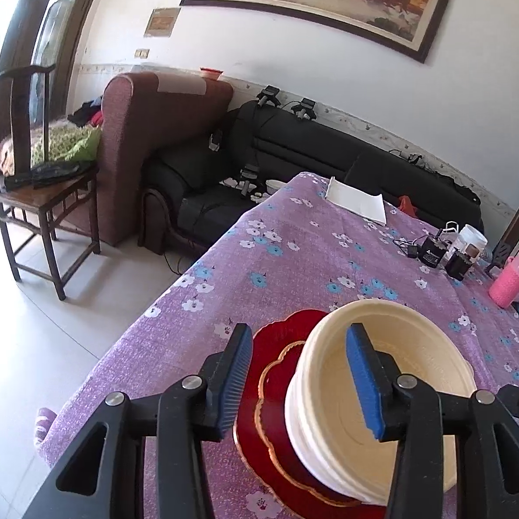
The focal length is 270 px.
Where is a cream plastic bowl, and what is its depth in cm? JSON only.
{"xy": [421, 355], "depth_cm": 19.1}
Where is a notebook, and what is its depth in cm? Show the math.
Pixel: (345, 197)
Edge pixels: (328, 187), (384, 211)
Size in pixels = √((384 - 328)² + (211 - 187)²) = 61 px
Actual size ≈ 17.5 cm
Distance from the camera = focal length × actual size / size in pixels = 270 × 17.5 / 61 = 77.5 cm
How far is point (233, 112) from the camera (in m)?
1.539
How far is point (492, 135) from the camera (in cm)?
143.4
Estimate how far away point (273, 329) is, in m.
0.220
